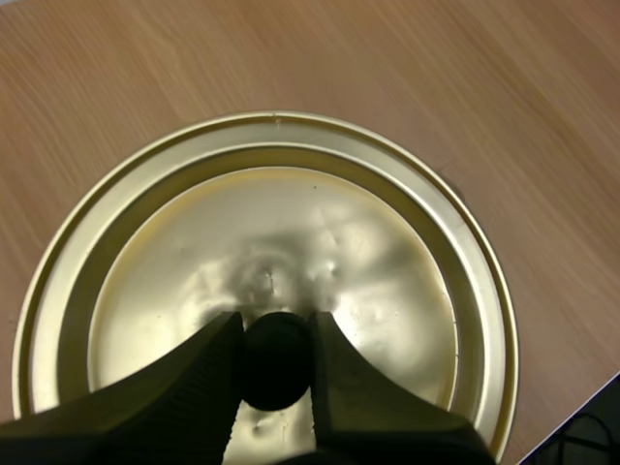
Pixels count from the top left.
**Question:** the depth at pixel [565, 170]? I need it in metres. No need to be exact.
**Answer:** about 0.29m

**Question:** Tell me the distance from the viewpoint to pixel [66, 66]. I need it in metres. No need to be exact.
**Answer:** about 0.26m

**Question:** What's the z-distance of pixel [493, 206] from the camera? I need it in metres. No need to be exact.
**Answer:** about 0.27m

